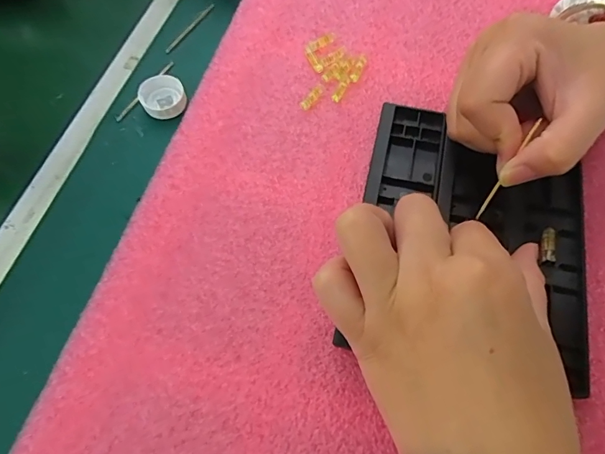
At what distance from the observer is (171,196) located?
262 millimetres

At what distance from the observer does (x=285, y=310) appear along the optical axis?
9.09 inches

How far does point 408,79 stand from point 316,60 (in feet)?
0.219

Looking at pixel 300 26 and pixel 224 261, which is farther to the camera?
pixel 300 26

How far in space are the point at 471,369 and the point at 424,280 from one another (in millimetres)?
35

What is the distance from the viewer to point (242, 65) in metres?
0.306

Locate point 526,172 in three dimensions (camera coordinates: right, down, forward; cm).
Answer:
(11.6, -2.8, 20.8)

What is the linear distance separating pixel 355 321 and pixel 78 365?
5.83 inches

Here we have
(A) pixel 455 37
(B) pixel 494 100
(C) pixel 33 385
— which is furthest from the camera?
(A) pixel 455 37

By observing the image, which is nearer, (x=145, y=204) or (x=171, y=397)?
(x=171, y=397)

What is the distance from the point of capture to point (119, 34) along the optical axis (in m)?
0.452

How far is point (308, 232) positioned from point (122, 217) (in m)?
0.133

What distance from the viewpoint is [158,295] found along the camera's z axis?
0.237 m

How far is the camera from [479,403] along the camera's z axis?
5.55 inches

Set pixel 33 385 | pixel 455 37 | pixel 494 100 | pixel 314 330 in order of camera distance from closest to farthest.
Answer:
pixel 494 100
pixel 314 330
pixel 33 385
pixel 455 37

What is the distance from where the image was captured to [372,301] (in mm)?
164

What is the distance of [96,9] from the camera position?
1.378ft

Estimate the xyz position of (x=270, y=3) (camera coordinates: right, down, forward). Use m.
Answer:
(-0.024, -0.172, 0.328)

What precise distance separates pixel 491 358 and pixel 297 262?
0.125 metres

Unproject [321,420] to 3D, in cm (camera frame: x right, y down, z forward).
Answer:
(1.0, 9.4, 20.5)

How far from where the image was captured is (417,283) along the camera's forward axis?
155mm

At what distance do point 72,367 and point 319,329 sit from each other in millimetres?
126

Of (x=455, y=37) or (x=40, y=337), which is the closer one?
(x=40, y=337)
